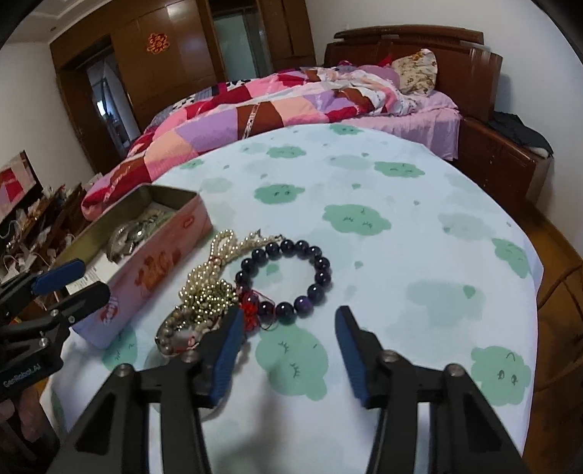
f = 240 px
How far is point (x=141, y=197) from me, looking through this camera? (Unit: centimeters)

Roughly 30.8 cm.

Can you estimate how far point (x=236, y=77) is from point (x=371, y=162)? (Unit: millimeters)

Close to 3914 mm.

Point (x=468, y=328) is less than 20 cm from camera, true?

Yes.

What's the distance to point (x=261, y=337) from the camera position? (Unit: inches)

I'd estimate 6.3 in.

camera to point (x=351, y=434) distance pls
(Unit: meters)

Somewhere near 0.097 m.

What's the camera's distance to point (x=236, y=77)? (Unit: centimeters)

The camera is 312.8 cm from point (x=236, y=77).

